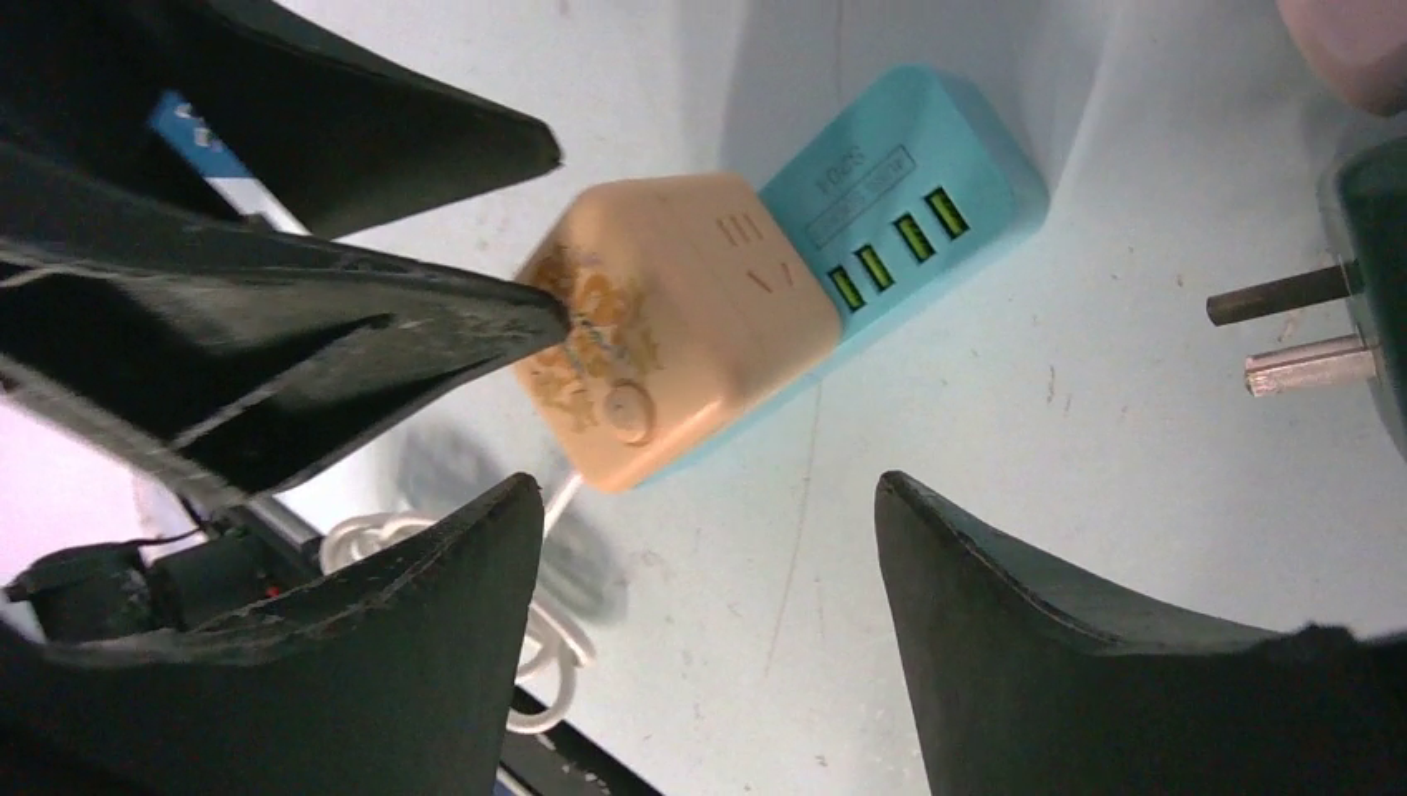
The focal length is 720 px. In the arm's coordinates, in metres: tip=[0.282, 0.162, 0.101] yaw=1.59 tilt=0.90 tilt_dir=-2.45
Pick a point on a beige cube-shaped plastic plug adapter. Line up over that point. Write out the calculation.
Beige cube-shaped plastic plug adapter: at (705, 322)
Where the gripper would land: (892, 404)
Gap right in the image ≈ -0.001 m
Gap up in the image ≈ 0.033 m
Image right, in the arm's axes = (cos(yaw), sin(yaw)) = (cos(1.59), sin(1.59)) = (-0.019, 1.000)
Image up, in the arm's axes = (-sin(yaw), cos(yaw)) = (-1.000, -0.019)
Move = gap right × image right + gap up × image up = -0.001 × (-0.019, 1.000) + 0.033 × (-1.000, -0.019) = (-0.033, -0.002) m
Target = tip + move = (0.282, 0.162) + (-0.033, -0.002) = (0.249, 0.160) m
Distance to move = √((-0.033)² + (-0.002)²) = 0.033 m
Lined up before the move (within 0.02 m)? 0.033 ≥ 0.02, so no
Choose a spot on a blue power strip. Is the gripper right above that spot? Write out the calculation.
Blue power strip: at (906, 198)
Where the gripper would land: (892, 404)
Gap right in the image ≈ 0.016 m
Gap up in the image ≈ 0.059 m
Image right, in the arm's axes = (cos(yaw), sin(yaw)) = (cos(1.59), sin(1.59)) = (-0.019, 1.000)
Image up, in the arm's axes = (-sin(yaw), cos(yaw)) = (-1.000, -0.019)
Move = gap right × image right + gap up × image up = 0.016 × (-0.019, 1.000) + 0.059 × (-1.000, -0.019) = (-0.059, 0.015) m
Target = tip + move = (0.282, 0.162) + (-0.059, 0.015) = (0.223, 0.177) m
Distance to move = √((-0.059)² + 0.015²) = 0.061 m
Lined up (within 0.02 m)? 0.061 ≥ 0.02, so no
